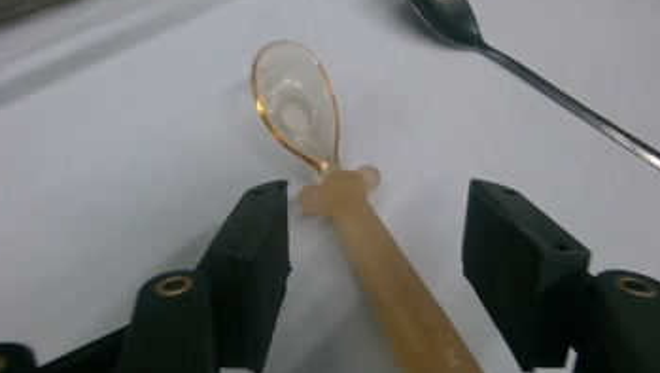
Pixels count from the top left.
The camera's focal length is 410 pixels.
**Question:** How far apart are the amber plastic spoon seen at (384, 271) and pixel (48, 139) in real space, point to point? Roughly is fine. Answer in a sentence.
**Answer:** The actual distance between the amber plastic spoon seen at (384, 271) and pixel (48, 139) is close to 5 in.

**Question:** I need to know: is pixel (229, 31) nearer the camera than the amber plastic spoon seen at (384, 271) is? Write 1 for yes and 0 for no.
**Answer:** 0

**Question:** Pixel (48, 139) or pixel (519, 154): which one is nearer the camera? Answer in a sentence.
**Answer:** Looking at pixel (48, 139) and pixel (519, 154), what sits nearer the lens is pixel (48, 139).

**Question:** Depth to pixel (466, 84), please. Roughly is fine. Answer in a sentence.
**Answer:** The distance from the camera to pixel (466, 84) comes out to 7 in.

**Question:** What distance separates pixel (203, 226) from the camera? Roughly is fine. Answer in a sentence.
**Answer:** Looking through the camera, pixel (203, 226) is about 5 in away.

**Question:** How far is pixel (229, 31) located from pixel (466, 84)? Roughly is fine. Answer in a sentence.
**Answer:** The estimated distance from pixel (466, 84) to pixel (229, 31) is 4 in.

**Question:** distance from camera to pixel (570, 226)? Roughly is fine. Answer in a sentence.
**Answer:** The estimated depth of pixel (570, 226) from the camera is 6 in.

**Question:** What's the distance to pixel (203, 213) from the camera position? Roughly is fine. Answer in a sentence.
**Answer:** The camera is separated from pixel (203, 213) by 5 in.

